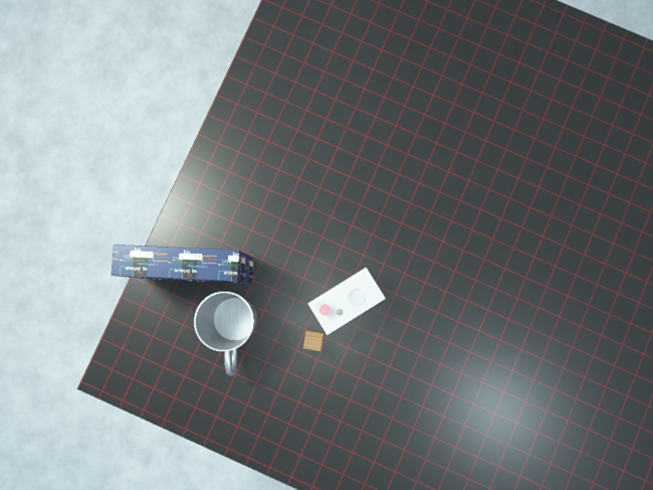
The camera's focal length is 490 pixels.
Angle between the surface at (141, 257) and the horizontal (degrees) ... 0°
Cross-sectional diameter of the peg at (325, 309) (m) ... 0.017 m
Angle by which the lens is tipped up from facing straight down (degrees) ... 6°
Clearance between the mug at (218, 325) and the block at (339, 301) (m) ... 0.077 m
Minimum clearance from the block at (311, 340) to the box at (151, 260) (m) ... 0.109 m
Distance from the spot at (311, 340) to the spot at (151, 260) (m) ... 0.250 m
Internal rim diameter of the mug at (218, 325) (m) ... 0.078 m
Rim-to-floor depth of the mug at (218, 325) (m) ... 0.073 m
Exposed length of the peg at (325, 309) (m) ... 0.009 m
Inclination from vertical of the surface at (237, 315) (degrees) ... 90°
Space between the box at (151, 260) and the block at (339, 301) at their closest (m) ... 0.093 m
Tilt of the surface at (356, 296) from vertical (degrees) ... 90°
